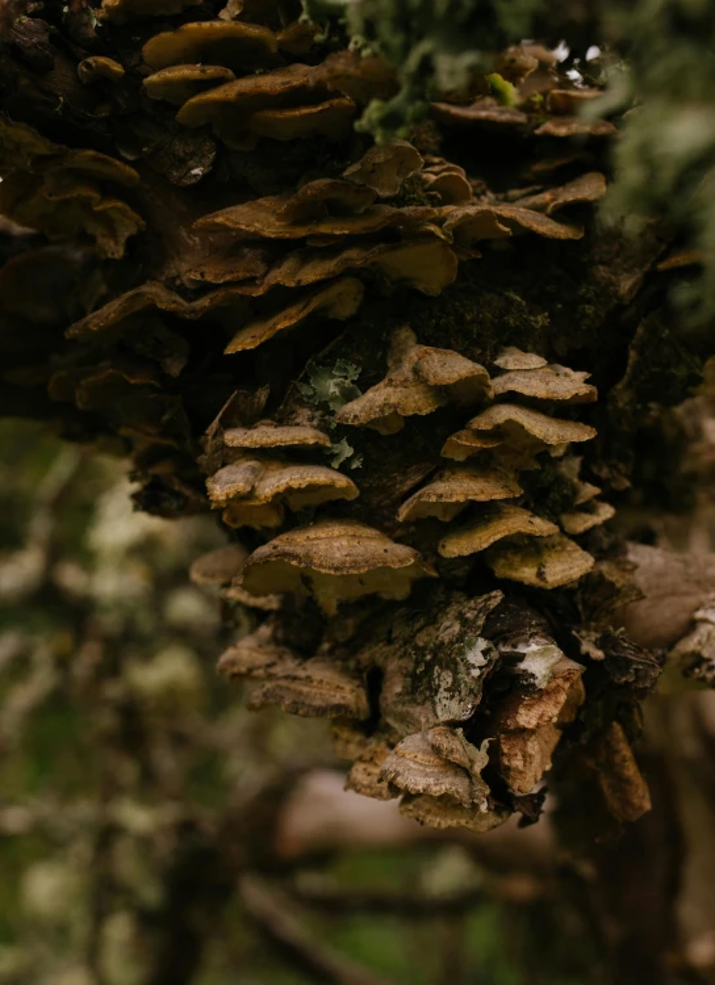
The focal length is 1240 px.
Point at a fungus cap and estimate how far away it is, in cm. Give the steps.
Location: (334, 564)
Endpoints: (245, 566), (429, 565)
Span in the image = √((429 − 245)² + (566 − 565)²) = 184 px
True span ≈ 4.2 cm
Distance = focal length × true span ÷ span in the image = 1240 × 4.2 ÷ 184 = 28.3 cm
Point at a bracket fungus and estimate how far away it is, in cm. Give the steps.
Location: (415, 385)
Endpoints: (335, 416), (477, 363)
Span in the image = √((477 − 335)² + (416 − 363)²) = 152 px
True span ≈ 3.4 cm
Distance = focal length × true span ÷ span in the image = 1240 × 3.4 ÷ 152 = 27.7 cm
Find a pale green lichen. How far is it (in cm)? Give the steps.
Location: (331, 384)
Endpoints: (300, 390), (356, 378)
Span in the image = √((356 − 300)² + (390 − 378)²) = 57 px
True span ≈ 1.4 cm
Distance = focal length × true span ÷ span in the image = 1240 × 1.4 ÷ 57 = 30.5 cm
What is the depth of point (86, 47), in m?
0.296
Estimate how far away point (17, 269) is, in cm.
34.6
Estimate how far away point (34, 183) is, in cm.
30.4
